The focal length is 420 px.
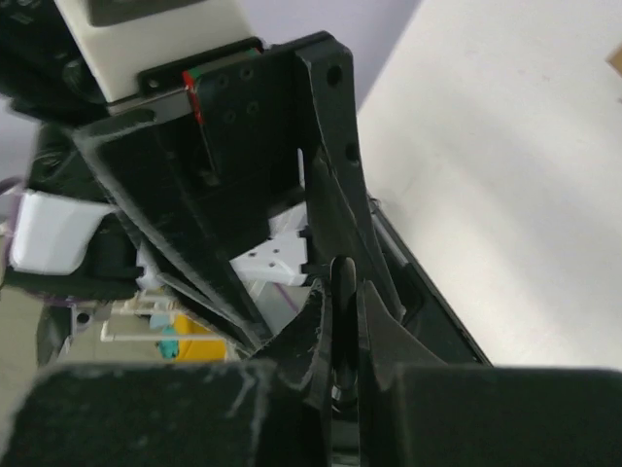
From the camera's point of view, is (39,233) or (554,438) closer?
(554,438)

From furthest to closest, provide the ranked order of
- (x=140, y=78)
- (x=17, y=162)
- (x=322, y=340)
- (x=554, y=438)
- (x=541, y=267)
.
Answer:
(x=17, y=162), (x=541, y=267), (x=140, y=78), (x=322, y=340), (x=554, y=438)

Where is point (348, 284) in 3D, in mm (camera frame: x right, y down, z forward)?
(12, 16, 128)

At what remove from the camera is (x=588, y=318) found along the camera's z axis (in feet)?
1.215

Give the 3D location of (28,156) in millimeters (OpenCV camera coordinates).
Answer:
(-428, -118, 680)

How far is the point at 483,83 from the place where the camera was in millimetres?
517

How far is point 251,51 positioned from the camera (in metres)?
0.167

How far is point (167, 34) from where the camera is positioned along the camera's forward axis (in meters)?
0.155

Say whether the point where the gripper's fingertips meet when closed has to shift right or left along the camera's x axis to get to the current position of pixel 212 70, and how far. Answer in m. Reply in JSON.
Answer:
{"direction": "left", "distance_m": 0.049}

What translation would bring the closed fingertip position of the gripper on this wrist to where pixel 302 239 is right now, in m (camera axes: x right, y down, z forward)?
(-0.023, -0.011, 0.388)

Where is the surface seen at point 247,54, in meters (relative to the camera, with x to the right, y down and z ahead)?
(-0.024, -0.069, 0.165)

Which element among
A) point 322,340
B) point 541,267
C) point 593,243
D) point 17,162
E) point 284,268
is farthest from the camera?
point 17,162

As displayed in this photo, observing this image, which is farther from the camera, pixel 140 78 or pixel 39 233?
pixel 39 233

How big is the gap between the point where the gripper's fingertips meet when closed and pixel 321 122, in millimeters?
66

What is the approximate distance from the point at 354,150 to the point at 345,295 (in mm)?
78

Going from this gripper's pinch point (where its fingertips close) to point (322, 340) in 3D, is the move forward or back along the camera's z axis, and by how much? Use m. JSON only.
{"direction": "back", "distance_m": 0.059}

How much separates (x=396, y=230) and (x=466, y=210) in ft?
0.420

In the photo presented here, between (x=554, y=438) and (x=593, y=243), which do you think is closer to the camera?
(x=554, y=438)

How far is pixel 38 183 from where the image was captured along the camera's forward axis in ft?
1.090

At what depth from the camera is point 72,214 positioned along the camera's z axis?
381mm

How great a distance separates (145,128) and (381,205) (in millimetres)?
530

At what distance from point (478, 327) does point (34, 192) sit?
0.451 m

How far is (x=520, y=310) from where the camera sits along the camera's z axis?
429 millimetres

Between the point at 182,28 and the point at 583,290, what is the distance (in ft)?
1.314

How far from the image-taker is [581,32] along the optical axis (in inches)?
16.40

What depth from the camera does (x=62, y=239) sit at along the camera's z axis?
413 millimetres

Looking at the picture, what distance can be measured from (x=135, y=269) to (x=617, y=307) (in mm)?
496
